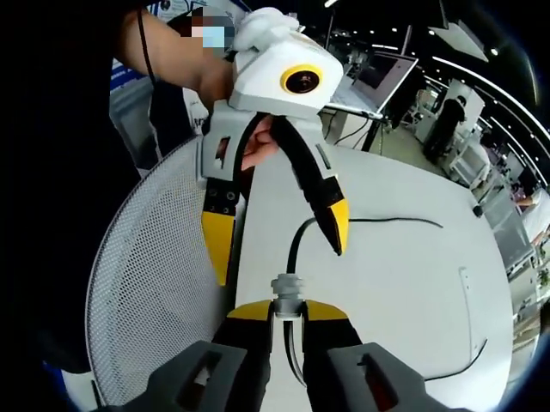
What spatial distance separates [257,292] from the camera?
257 millimetres

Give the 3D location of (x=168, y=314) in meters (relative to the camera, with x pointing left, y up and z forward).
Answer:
(0.139, -0.125, 0.167)

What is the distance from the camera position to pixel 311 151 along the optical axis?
0.146 m

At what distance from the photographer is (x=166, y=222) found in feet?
0.649

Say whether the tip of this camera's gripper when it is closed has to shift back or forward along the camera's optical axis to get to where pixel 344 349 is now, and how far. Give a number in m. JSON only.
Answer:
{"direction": "back", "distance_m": 0.073}

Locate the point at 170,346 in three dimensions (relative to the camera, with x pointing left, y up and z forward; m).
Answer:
(0.132, -0.159, 0.141)

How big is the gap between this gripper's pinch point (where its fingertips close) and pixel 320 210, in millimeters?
77

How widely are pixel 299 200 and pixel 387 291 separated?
0.844 ft

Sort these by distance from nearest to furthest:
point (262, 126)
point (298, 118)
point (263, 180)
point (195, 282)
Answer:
point (298, 118), point (262, 126), point (195, 282), point (263, 180)

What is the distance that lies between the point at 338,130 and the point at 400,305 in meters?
2.059

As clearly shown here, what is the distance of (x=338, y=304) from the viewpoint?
256mm

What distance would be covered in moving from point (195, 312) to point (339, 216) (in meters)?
0.227

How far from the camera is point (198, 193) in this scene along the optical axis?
0.827ft

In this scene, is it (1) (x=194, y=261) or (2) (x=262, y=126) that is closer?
(2) (x=262, y=126)

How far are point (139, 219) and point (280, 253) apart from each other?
223 millimetres

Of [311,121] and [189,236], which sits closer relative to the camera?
[311,121]

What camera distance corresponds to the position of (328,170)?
15.1 centimetres

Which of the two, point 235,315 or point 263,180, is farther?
point 263,180

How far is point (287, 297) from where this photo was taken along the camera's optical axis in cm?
10.4

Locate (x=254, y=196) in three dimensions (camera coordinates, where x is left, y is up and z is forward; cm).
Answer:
(5.6, 3.4, 37.4)

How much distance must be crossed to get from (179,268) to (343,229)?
0.204 metres

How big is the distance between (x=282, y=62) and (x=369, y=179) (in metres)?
0.457

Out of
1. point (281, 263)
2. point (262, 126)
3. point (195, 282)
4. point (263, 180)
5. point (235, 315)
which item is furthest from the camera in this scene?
point (263, 180)

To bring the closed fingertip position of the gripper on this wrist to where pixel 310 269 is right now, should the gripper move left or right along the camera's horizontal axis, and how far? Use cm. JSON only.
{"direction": "right", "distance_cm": 4.4}

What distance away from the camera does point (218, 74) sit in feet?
0.439

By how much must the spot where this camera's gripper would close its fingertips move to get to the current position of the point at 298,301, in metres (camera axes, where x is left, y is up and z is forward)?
(-0.006, 0.007, -0.023)

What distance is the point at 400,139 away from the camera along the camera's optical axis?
9.070 ft
